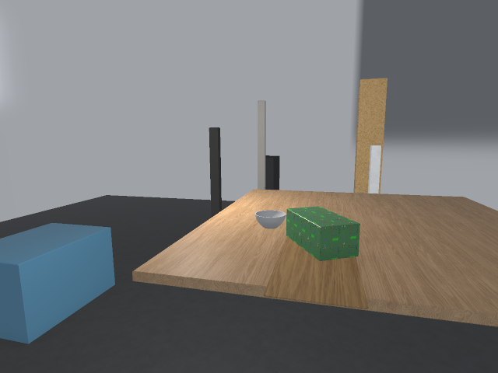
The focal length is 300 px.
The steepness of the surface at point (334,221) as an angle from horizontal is 1 degree.
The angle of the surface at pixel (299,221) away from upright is 0 degrees.
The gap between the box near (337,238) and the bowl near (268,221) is 6.6cm.
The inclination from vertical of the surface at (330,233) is 0 degrees.
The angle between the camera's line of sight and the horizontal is 9 degrees.
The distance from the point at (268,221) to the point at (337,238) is 30.6cm.
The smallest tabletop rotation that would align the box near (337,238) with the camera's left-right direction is 74 degrees.
